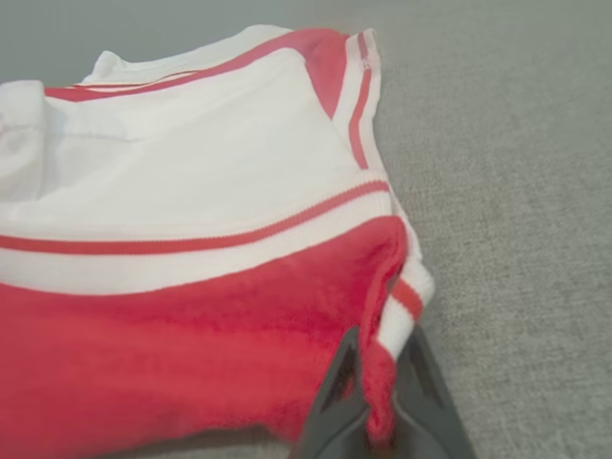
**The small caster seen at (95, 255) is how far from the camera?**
There isn't a small caster in this view.

